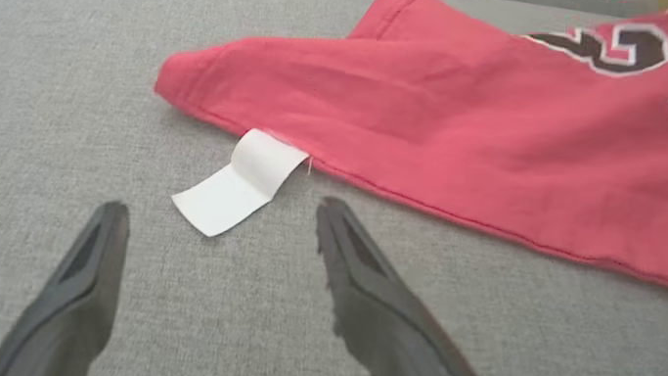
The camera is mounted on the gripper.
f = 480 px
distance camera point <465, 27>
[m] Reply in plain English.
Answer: Point <465, 27> is at a depth of 0.287 meters.
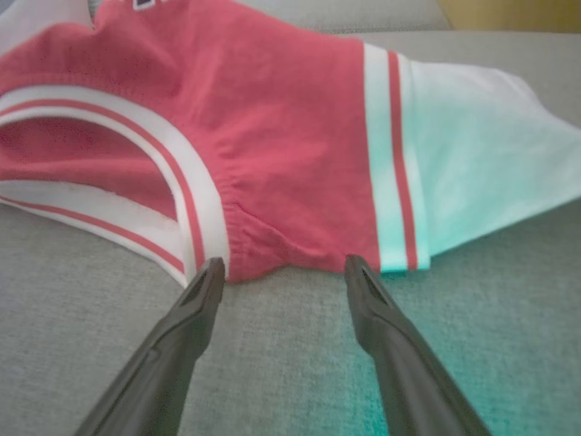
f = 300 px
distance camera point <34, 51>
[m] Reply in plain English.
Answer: Point <34, 51> is at a depth of 0.134 meters.
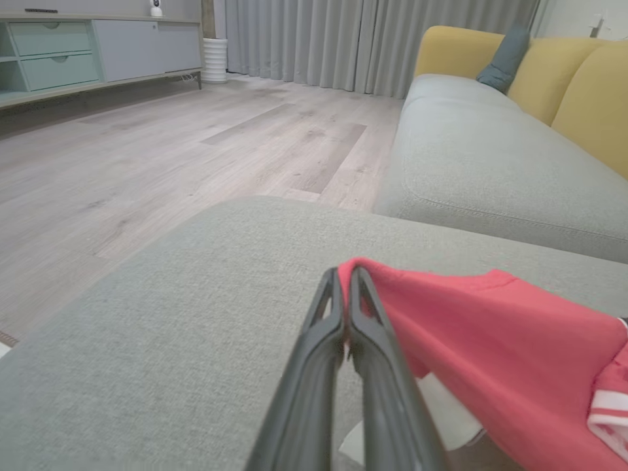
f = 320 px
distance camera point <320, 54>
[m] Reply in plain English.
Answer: Point <320, 54> is at a depth of 3.396 meters.
